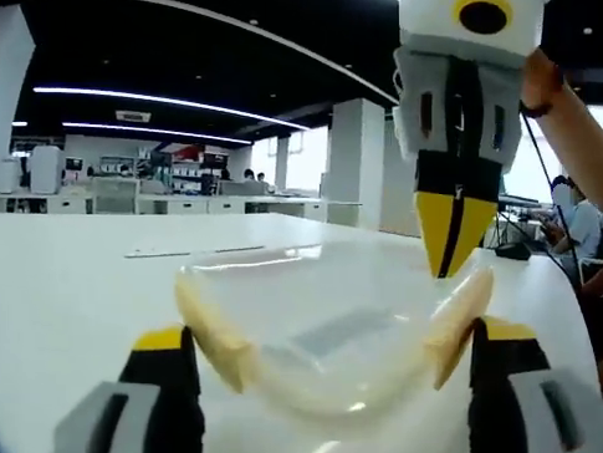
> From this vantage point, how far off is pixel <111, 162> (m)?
4.89 meters.
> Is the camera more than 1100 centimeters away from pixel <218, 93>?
No.
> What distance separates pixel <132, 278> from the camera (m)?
0.30 meters.
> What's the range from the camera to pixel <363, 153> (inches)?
165 inches.
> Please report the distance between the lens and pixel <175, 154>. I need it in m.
5.47 meters.
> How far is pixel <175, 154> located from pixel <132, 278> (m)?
6.08 meters.
